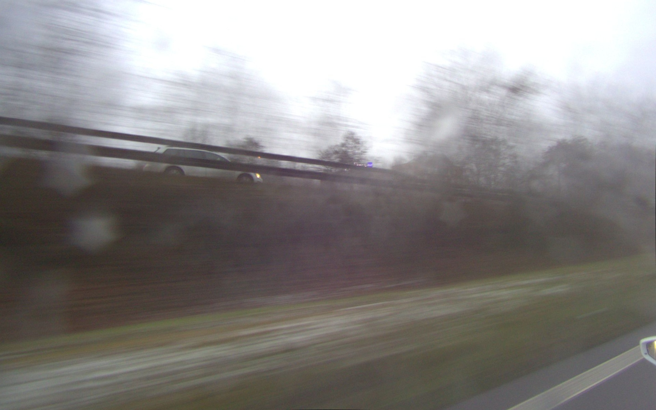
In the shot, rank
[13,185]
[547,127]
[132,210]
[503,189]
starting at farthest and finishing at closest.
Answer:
[547,127] → [503,189] → [132,210] → [13,185]

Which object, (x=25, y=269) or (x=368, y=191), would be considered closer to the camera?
(x=25, y=269)

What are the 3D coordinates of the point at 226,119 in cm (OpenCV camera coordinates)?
(-245, -200, 792)

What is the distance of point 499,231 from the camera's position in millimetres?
12824

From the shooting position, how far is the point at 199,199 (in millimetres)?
8443

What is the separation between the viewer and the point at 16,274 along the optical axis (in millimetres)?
6039

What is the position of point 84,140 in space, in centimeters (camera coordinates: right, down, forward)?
(-469, -123, 641)

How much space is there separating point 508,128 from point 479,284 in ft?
24.3

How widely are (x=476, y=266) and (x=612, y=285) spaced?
3573 mm

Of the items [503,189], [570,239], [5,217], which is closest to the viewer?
[5,217]

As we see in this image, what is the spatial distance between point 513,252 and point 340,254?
7007 mm

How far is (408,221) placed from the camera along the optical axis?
37.7ft

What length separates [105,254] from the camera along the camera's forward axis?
6.96m

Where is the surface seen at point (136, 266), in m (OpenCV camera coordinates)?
(-3.91, 1.14, 6.77)

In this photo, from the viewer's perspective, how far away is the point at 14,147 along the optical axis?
5.87 m

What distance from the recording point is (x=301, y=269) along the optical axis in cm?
838

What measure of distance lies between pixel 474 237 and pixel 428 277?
424 centimetres

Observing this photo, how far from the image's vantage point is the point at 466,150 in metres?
12.4

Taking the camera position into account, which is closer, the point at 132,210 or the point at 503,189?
the point at 132,210

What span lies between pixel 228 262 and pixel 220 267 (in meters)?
0.23

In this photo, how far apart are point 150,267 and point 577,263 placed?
11.8m

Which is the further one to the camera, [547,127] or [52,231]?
[547,127]

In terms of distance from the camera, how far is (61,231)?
6887 millimetres
